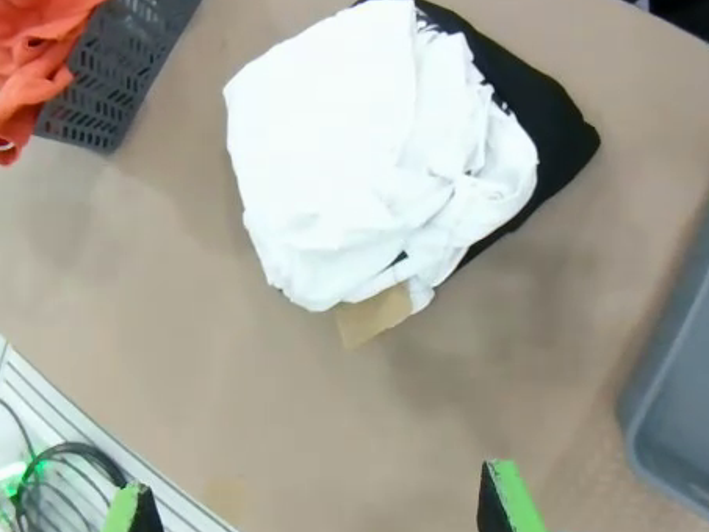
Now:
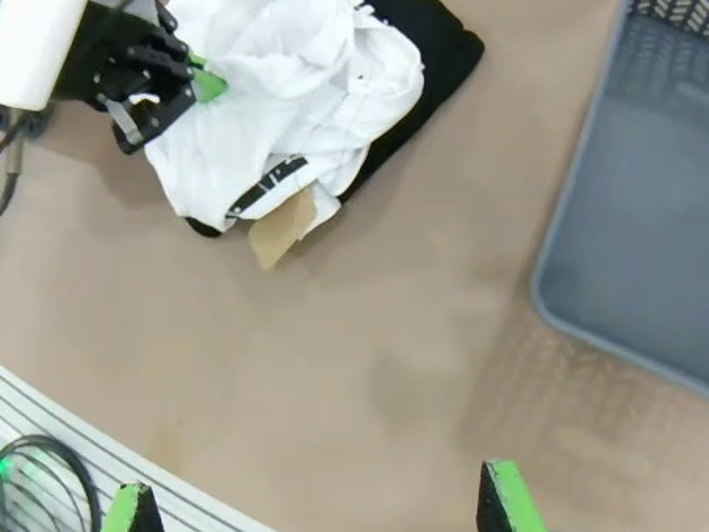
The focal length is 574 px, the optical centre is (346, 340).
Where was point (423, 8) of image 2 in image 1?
[545, 93]
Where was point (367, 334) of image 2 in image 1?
[442, 423]
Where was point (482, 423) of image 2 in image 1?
[542, 522]
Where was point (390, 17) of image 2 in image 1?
[509, 101]
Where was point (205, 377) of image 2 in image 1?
[272, 438]
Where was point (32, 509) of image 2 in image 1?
[66, 512]
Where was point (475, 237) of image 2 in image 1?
[563, 342]
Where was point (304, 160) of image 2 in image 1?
[405, 254]
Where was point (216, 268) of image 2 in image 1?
[295, 331]
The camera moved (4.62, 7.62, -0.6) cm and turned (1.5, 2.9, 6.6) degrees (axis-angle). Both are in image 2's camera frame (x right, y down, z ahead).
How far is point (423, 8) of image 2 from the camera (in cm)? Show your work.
Same point in image 1: (545, 93)
Lens distortion: too large to triangulate
Estimated depth ≈ 40.8 cm
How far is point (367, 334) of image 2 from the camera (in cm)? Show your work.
Same point in image 1: (442, 423)
Lens distortion: small
Corrected for the turn = (442, 423) rotated by (-1.5, -2.9, -6.6) degrees = (422, 428)
Shift in y = 428 − 334 = 94 px
Pixels from centre = 428 − 340 = 88 px
Depth = (focal length × move down − pixels from centre × move ahead) / shift = (574 × 7.62 − 88 × (-0.6)) / 94 = (4373.88 − (-52.8)) / 94 = 4426.68 / 94 = 47.1 cm
